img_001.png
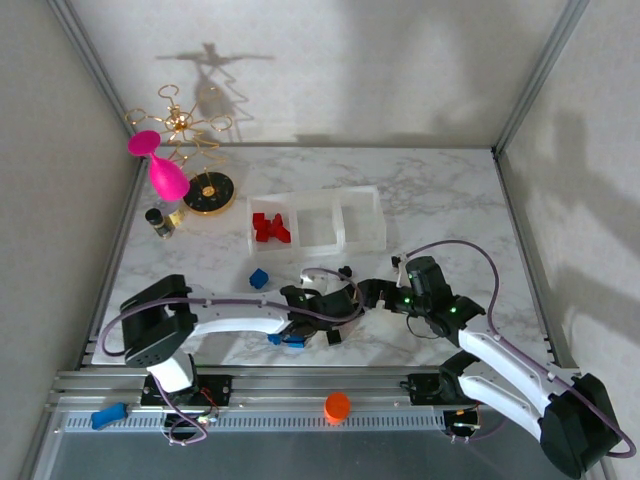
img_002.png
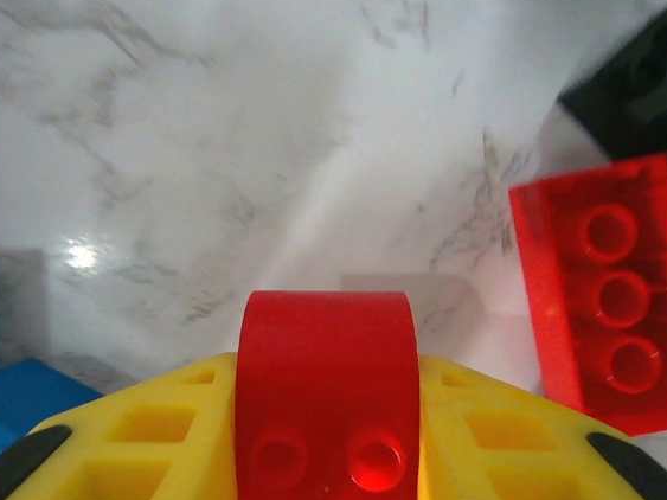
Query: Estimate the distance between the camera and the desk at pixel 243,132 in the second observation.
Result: Approximately 0.129 meters.
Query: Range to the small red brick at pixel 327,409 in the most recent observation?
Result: About 0.078 meters from the camera.
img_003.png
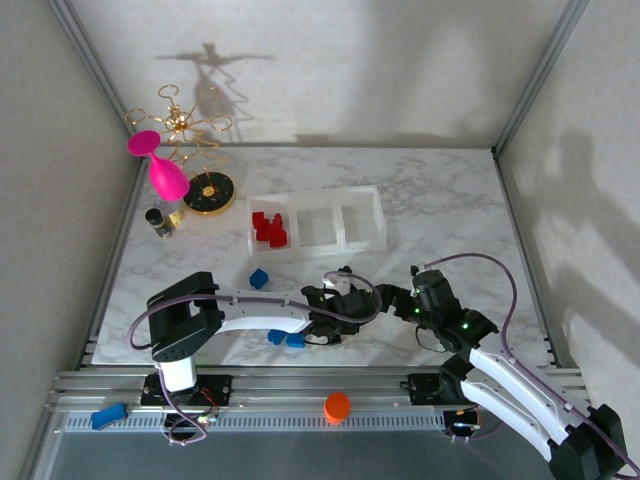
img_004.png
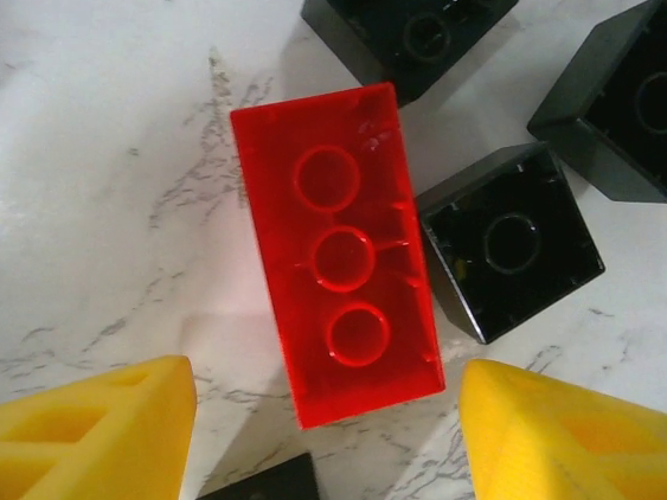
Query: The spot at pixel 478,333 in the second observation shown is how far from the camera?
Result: It's roughly 0.132 meters from the lens.
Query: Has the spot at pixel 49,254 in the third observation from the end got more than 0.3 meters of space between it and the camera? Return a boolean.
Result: false
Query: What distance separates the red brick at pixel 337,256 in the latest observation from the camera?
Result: 0.093 meters or so.
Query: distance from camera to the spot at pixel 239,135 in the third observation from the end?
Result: 0.129 meters, roughly.
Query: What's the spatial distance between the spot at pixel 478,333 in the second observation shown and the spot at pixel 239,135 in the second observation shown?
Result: Just about 0.087 meters.
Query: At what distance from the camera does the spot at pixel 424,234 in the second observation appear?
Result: Depth: 0.131 meters.
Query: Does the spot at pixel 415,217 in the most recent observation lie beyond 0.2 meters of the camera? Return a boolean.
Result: false
